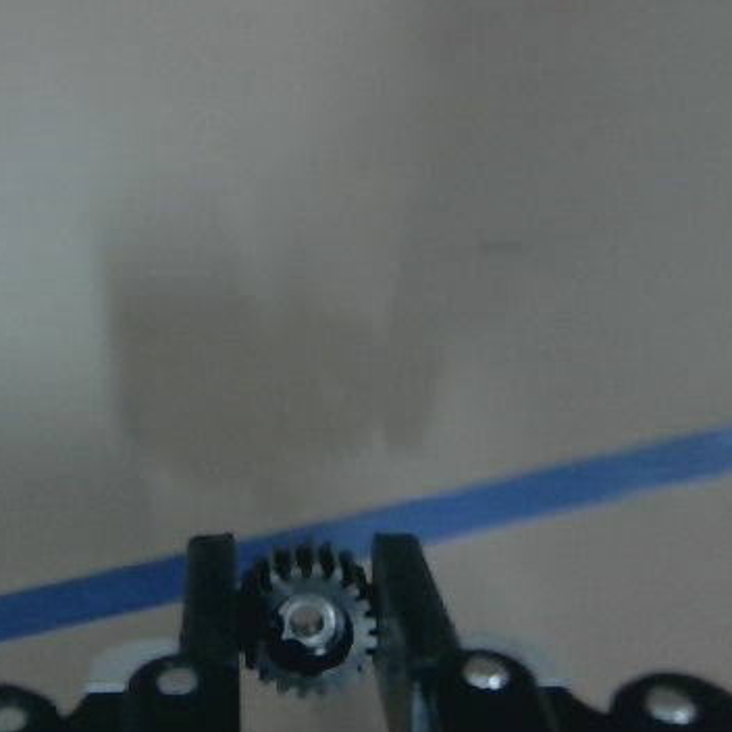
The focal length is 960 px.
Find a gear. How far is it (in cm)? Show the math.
Pixel: (308, 614)
Endpoints: (301, 545), (315, 690)
Size in the image = sqrt((315 - 301)**2 + (690 - 545)**2) = 146 px
Physical size ~ 2.2 cm
Distance = focal length * physical size / size in the image = 960 * 2.2 / 146 = 14.5 cm
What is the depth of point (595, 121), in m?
0.173
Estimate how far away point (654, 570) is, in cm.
18.8
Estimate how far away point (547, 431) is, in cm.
18.3
